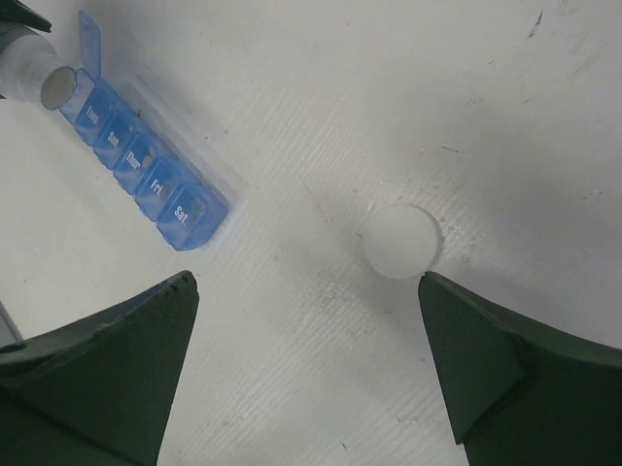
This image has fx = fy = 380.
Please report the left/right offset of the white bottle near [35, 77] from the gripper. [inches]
7.4 in left
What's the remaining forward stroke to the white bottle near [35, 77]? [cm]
16.3 cm
